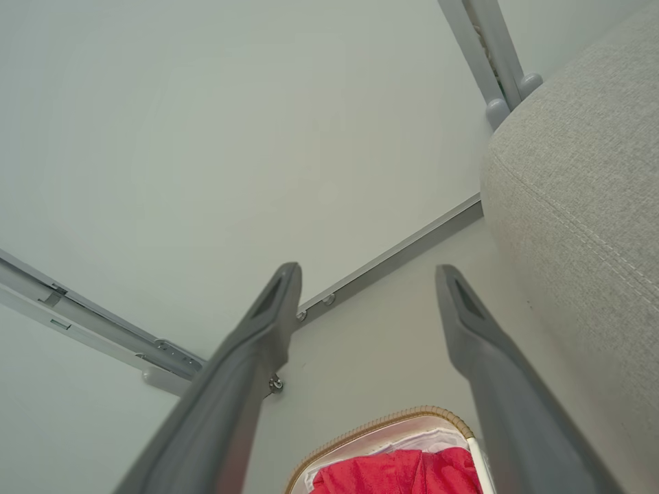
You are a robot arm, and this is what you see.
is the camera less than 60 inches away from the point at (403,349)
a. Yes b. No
a.
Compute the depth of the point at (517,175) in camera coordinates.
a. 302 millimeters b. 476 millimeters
a.
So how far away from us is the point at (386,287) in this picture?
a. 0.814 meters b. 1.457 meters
a.
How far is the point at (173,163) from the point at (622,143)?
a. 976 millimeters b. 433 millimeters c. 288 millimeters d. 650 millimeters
d.
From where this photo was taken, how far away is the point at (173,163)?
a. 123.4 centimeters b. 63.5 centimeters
b.
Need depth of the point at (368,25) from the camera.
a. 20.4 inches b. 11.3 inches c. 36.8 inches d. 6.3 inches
a.
